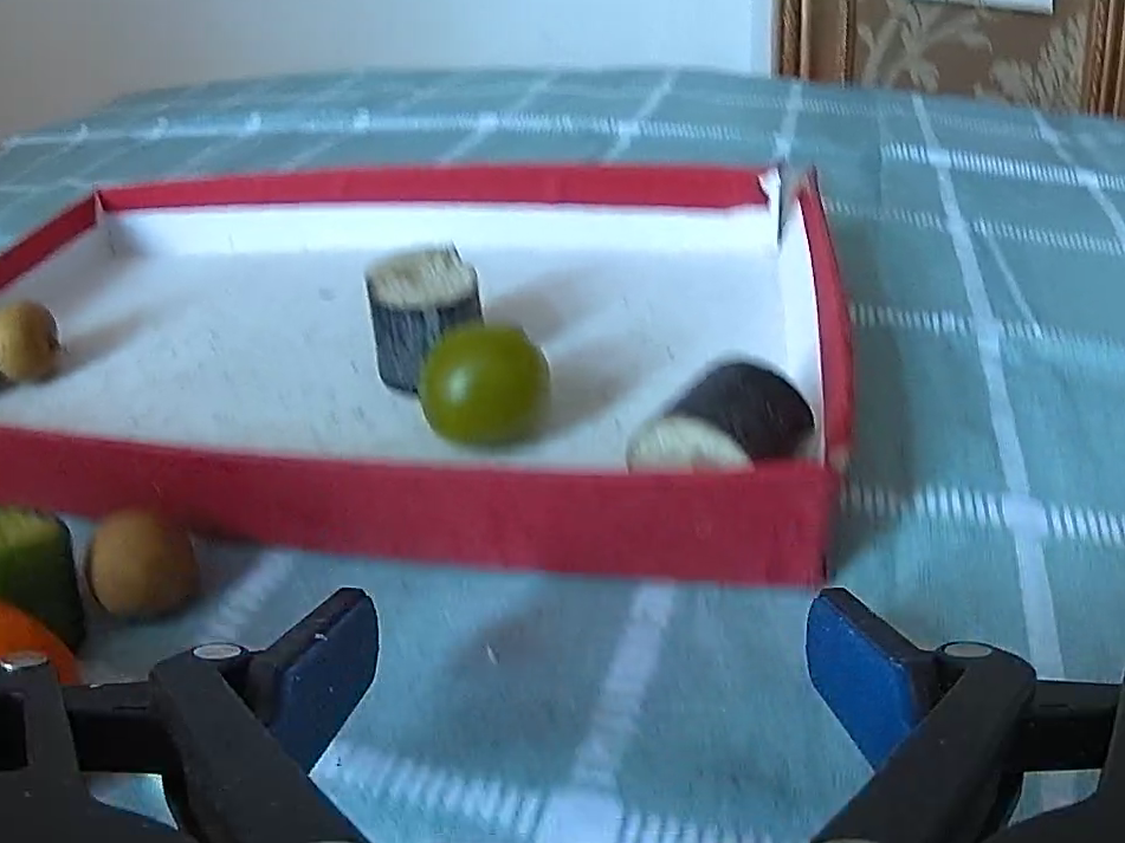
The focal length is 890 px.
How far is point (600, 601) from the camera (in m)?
0.192
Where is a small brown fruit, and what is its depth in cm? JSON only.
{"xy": [138, 568], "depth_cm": 17.7}
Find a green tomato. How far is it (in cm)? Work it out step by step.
Location: (486, 376)
Endpoints: (420, 384), (549, 384)
Size in the image = 549 - 420 = 129 px
Actual size ≈ 3.4 cm
Distance from the camera = focal length × actual size / size in the image = 890 × 3.4 / 129 = 23.5 cm
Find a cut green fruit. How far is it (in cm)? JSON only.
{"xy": [0, 552], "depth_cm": 15.9}
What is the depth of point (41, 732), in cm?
6.9
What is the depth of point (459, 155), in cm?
47.9
